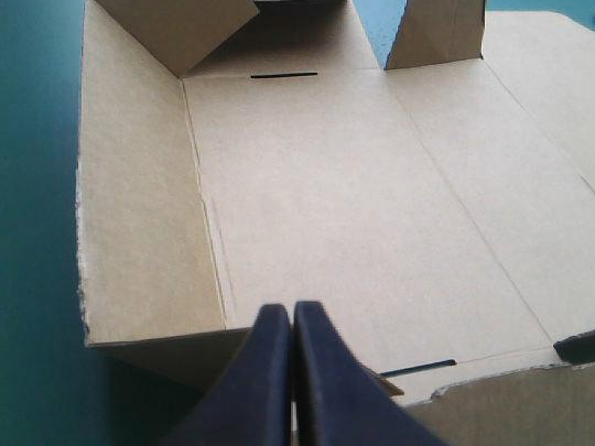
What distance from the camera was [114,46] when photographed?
362mm

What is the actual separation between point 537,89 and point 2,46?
0.469 m

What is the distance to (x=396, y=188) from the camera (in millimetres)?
386

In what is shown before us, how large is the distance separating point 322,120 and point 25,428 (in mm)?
289

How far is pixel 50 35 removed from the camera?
1.579ft

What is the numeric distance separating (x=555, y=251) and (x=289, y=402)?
310mm

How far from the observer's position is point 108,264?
0.772 ft

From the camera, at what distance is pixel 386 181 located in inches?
15.37

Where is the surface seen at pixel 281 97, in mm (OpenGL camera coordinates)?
(-13, 105, -449)

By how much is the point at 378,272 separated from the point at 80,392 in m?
0.176

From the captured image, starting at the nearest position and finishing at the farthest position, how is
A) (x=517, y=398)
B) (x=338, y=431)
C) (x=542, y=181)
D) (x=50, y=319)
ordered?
(x=338, y=431) → (x=517, y=398) → (x=50, y=319) → (x=542, y=181)

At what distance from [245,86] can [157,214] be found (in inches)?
7.61

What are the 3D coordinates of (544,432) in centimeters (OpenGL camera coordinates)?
(9.0, -7.6, -20.6)

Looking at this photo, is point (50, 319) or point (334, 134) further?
point (334, 134)

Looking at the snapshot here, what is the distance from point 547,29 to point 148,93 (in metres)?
0.425

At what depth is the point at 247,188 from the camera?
0.373m

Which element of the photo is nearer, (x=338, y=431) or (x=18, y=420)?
(x=338, y=431)

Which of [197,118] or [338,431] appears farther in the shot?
[197,118]

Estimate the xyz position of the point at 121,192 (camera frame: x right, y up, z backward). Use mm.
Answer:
(-90, 16, -277)

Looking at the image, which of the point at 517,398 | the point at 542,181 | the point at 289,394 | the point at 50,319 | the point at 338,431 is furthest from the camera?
the point at 542,181

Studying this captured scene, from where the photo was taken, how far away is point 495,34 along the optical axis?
1.806ft

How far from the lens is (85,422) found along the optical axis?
262mm

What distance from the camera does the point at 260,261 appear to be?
33.3 cm
